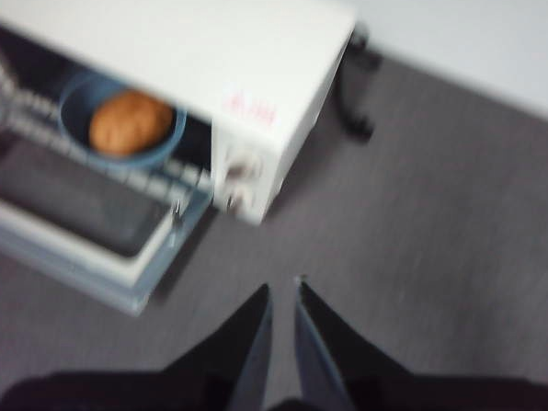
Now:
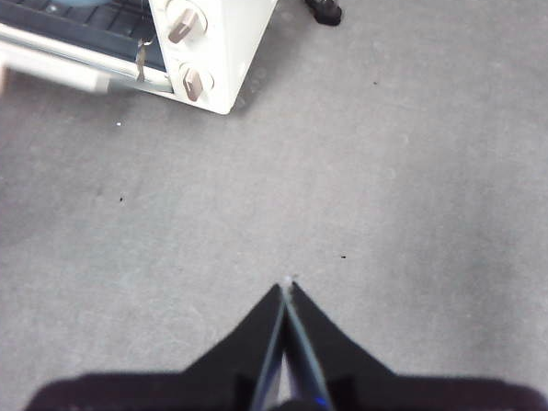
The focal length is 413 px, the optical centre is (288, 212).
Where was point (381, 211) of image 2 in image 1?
[386, 332]
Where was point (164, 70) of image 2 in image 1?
[209, 180]
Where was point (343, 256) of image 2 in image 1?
hidden
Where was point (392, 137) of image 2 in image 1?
[403, 259]
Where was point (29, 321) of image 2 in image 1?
hidden
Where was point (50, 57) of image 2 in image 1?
hidden
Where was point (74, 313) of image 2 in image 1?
hidden
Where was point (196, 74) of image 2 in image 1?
[240, 196]
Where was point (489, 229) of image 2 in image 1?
[481, 363]
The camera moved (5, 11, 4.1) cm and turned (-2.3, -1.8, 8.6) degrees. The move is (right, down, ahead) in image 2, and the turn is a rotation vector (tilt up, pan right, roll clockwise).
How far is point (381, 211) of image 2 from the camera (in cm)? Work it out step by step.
Same point in image 1: (386, 332)
Lens distortion: small
Without the rotation = (386, 332) rotated by (2.3, 1.8, -8.6) degrees = (414, 298)
Shift in y = 298 - 211 = 87 px
Pixels from centre = 298 - 212 = 86 px
Depth = (focal length · move down - pixels from centre · move ahead) / shift = (413 · 11 - 86 · 4.1) / 87 = (4543 - 352.6) / 87 = 4190.4 / 87 = 48.2 cm
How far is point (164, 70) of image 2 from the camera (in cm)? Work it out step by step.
Same point in image 1: (209, 180)
Lens distortion: small
Without the rotation = (209, 180) rotated by (2.3, 1.8, -8.6) degrees = (217, 175)
Shift in y = 175 - 70 = 105 px
Pixels from centre = 175 - 212 = -37 px
Depth = (focal length · move down - pixels from centre · move ahead) / shift = (413 · 11 - (-37) · 4.1) / 105 = (4543 - (-151.7)) / 105 = 4694.7 / 105 = 44.7 cm
